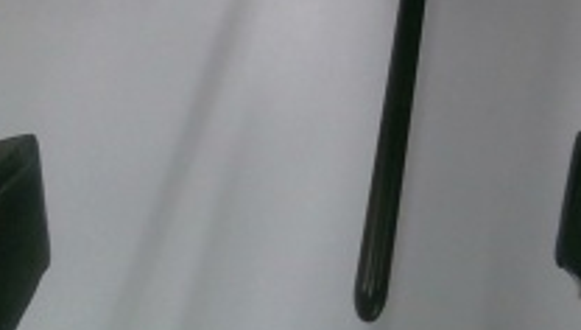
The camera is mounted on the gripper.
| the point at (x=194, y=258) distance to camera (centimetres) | 18.9 |
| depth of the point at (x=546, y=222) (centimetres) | 20.7 |
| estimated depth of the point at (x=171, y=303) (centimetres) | 18.4 |
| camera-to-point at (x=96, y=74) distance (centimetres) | 20.4 |
